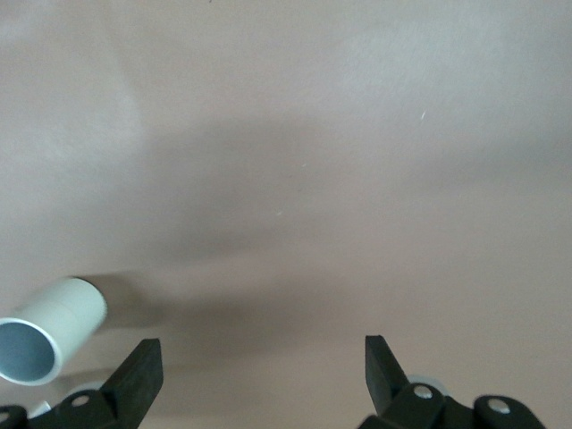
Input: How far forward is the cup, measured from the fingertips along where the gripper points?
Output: 16.8 cm forward.
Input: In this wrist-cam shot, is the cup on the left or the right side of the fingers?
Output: I'm going with left.
